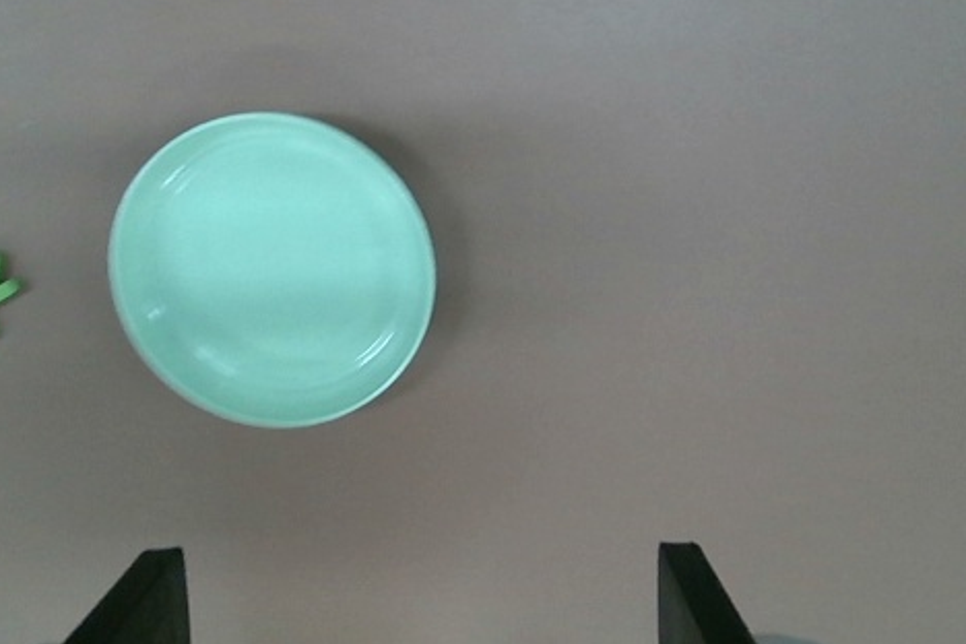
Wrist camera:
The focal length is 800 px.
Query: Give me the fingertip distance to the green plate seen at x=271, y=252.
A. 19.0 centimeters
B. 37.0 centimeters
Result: B
